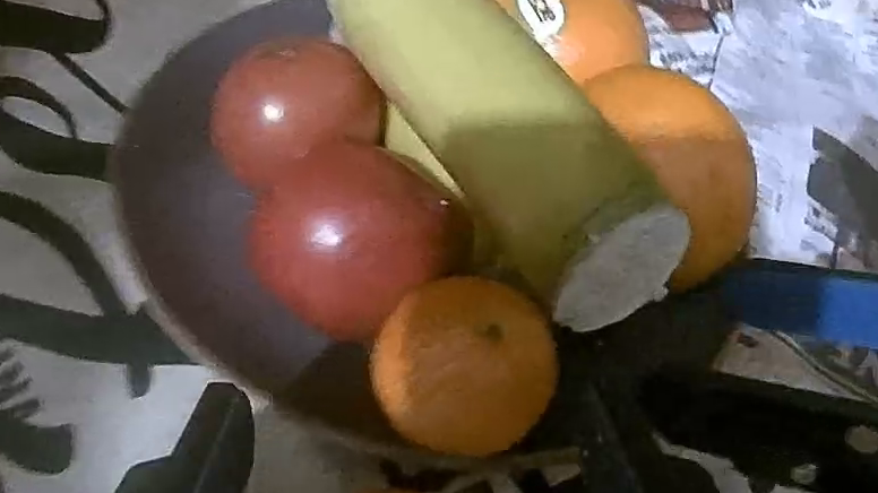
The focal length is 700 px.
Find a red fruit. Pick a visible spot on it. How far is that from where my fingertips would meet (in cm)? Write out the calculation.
Where the fingertips would meet: pixel (415, 403), depth ~ 13.1 cm
Red fruit: pixel (351, 228), depth ~ 14.5 cm
Forward = object depth - fingertip depth = 14.5 - 13.1 = 1.4 cm
Right of the fingertips ~ -1.3 cm
Down from the fingertips ~ -3.3 cm
Distance = sqrt(forward**2 + right**2 + down**2) = sqrt(1.4**2 + (-1.3)**2 + (-3.3)**2) = 3.8 cm
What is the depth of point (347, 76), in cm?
17.7
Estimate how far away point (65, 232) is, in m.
0.180
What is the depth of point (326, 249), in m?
0.144
